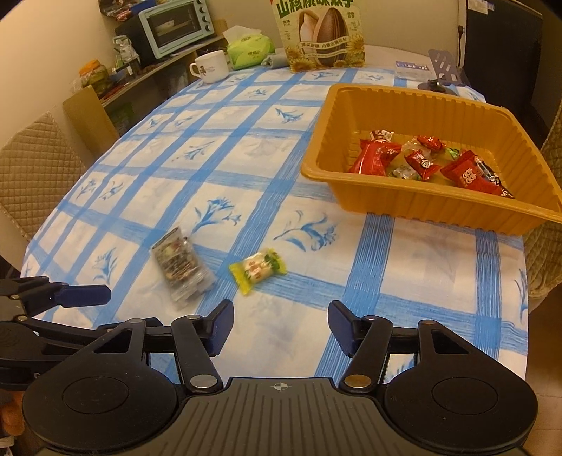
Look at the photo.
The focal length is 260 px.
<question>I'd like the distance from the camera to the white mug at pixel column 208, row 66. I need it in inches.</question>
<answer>23.1</answer>
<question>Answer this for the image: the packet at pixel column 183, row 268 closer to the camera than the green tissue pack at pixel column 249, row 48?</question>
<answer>yes</answer>
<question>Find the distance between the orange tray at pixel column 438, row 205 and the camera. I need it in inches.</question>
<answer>8.0</answer>
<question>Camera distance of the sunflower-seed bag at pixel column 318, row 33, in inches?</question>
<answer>18.2</answer>
